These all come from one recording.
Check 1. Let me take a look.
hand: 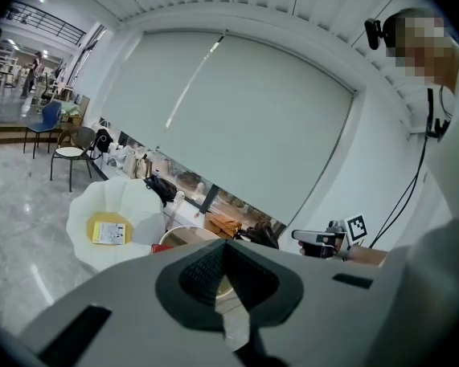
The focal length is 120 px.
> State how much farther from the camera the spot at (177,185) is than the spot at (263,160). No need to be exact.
~615mm
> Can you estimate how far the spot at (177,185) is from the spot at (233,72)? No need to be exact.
~1674mm
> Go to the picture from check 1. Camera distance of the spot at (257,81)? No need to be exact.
~1036mm
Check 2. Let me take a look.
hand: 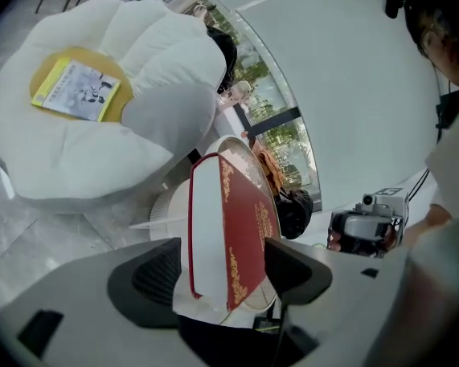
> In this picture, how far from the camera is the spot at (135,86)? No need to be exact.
~312mm
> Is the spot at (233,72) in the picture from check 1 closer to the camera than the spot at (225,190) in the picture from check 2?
no
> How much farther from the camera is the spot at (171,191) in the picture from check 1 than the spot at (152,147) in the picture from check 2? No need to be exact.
957mm
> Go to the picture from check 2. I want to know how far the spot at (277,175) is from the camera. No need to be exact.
~780mm
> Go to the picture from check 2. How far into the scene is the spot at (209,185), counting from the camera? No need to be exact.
~133mm
